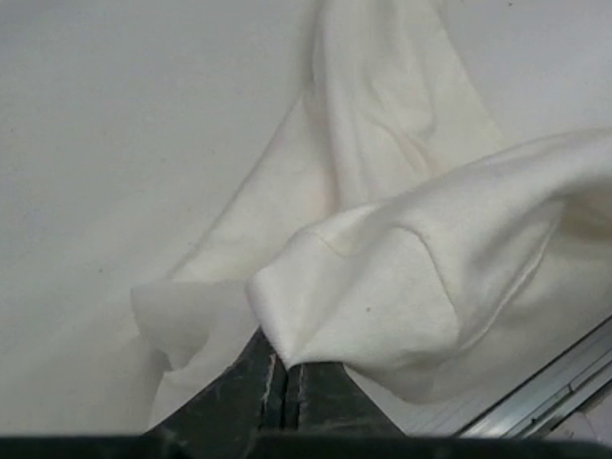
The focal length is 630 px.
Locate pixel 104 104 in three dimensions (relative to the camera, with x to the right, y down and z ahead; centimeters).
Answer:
(-16.7, -10.3, 52.6)

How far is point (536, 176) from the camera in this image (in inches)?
6.64

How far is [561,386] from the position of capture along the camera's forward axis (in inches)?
19.58

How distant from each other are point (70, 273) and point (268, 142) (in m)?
0.19

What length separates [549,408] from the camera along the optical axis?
488 millimetres

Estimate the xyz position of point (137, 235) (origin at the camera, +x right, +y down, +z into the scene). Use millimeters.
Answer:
(-130, 5, 488)

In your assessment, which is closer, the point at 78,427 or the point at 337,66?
the point at 78,427

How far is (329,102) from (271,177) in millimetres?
79

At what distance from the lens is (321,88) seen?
1.750ft

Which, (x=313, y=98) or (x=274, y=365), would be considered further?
(x=313, y=98)

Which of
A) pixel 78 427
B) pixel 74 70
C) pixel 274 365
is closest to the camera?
pixel 274 365

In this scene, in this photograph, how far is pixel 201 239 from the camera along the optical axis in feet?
1.60

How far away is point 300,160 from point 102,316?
19.5 cm

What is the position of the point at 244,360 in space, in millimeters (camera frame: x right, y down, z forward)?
(-11, 24, 111)

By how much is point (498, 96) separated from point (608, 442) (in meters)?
0.32

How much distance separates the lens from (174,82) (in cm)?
54.4

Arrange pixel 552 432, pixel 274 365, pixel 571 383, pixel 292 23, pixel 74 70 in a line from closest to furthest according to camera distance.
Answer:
pixel 274 365
pixel 552 432
pixel 571 383
pixel 74 70
pixel 292 23

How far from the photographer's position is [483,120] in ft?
1.86

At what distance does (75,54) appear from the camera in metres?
0.54

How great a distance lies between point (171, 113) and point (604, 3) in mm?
470

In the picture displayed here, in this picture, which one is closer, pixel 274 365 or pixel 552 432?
pixel 274 365

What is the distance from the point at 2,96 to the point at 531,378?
19.13 inches

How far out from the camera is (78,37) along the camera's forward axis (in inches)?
21.49
